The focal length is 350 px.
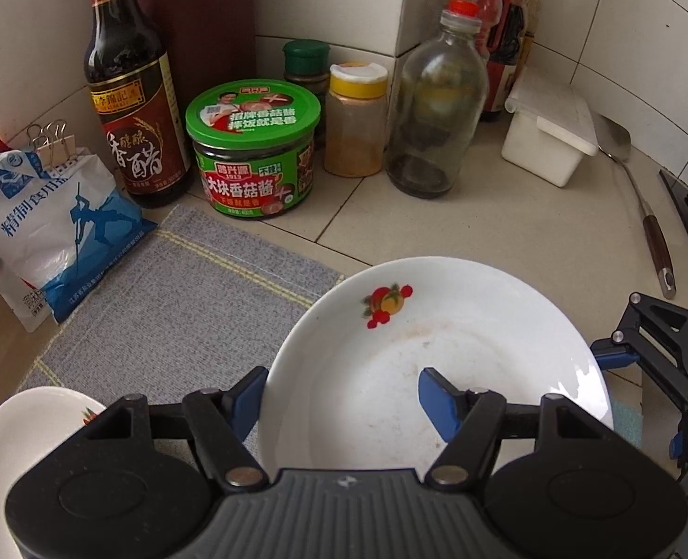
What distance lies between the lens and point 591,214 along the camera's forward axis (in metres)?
0.322

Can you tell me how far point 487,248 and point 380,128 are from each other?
13.6 centimetres

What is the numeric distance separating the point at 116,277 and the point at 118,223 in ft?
0.134

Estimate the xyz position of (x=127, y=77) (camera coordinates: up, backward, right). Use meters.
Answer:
(0.141, -0.177, -0.149)

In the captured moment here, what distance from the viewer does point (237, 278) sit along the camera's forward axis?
23.3cm

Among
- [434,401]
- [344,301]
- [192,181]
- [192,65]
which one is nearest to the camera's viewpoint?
[434,401]

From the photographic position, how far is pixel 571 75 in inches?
19.04

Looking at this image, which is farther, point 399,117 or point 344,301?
point 399,117

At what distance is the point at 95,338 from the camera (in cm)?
19.5

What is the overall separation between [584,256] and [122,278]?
0.400 m

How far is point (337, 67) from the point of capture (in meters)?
0.249

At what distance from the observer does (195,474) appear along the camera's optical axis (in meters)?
0.057

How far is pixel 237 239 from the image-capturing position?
254 millimetres

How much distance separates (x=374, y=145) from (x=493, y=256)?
138mm

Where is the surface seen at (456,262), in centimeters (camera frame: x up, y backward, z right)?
(0.9, -17.3, 5.8)

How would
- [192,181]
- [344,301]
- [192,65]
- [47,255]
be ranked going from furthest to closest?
[192,181] → [192,65] → [47,255] → [344,301]

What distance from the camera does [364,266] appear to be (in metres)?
0.249

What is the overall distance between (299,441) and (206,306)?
12.1 cm

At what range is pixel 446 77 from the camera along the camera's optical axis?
21.1 cm

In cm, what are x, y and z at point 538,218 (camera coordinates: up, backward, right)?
(6.1, -30.3, 19.0)

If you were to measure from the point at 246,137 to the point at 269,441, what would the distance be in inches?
7.11

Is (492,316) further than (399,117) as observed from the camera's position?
No
